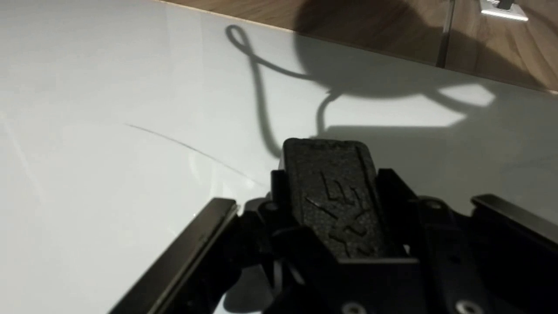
> i need the depth for the dark rectangular block near (331, 163)
About 16.8 cm.
> Which is farther away in this picture, the point at (330, 171) or the point at (438, 202)?
The point at (330, 171).
> Need to know the nearer one: the point at (422, 18) or the point at (169, 47).
The point at (169, 47).
> So how far away from us is the point at (337, 149) in this picture?
About 17.5 cm.
> What depth does the camera see the point at (488, 206) at?
About 12.1 cm.
> Range to the point at (410, 179)?
About 25.0 cm.
> From the dark rectangular block near (331, 163), how far is the point at (438, 202)?
About 5.6 cm.
